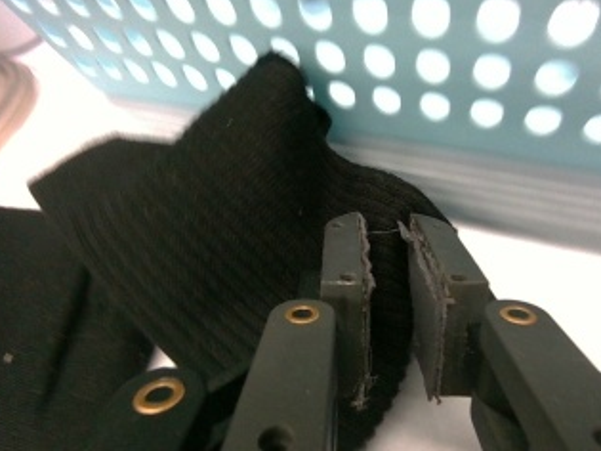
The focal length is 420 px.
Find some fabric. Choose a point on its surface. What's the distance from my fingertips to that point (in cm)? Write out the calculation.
Where the fingertips would meet: at (380, 246), depth ~ 11.2 cm
Fabric: at (187, 220), depth ~ 9.2 cm
Ahead = object depth - fingertip depth = 9.2 - 11.2 = -2.0 cm
Right of the fingertips ~ -4.4 cm
Down from the fingertips ~ -0.7 cm
Straight-line distance = sqrt(ahead**2 + right**2 + down**2) = sqrt((-2.0)**2 + (-4.4)**2 + (-0.7)**2) = 4.9 cm
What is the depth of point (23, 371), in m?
0.12
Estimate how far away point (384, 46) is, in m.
0.11
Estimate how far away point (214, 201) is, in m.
0.10
